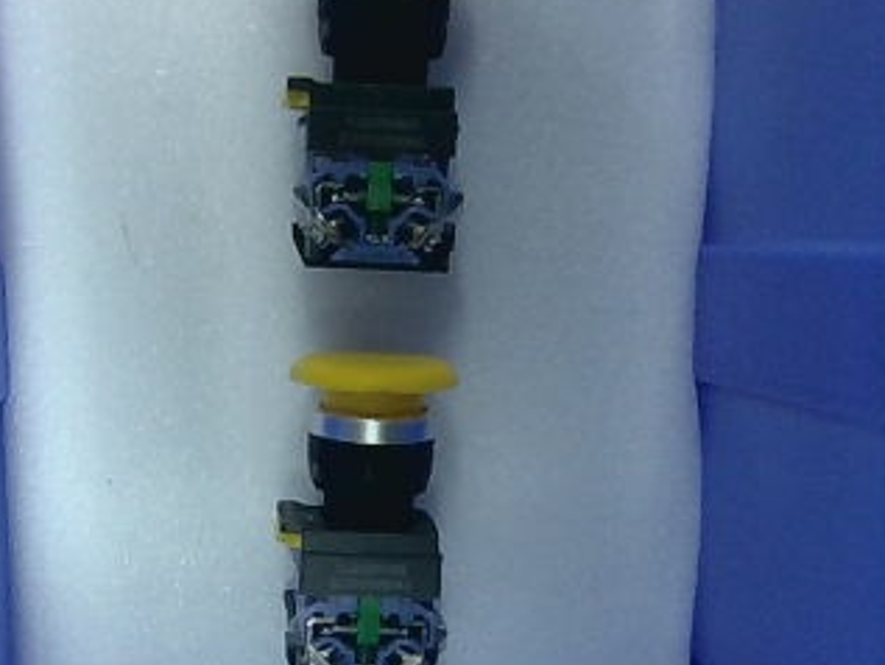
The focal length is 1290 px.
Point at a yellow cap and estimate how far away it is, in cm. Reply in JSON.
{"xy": [361, 384], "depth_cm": 28.6}
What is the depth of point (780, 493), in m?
0.275
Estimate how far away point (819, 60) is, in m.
0.253
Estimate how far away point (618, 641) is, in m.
0.329
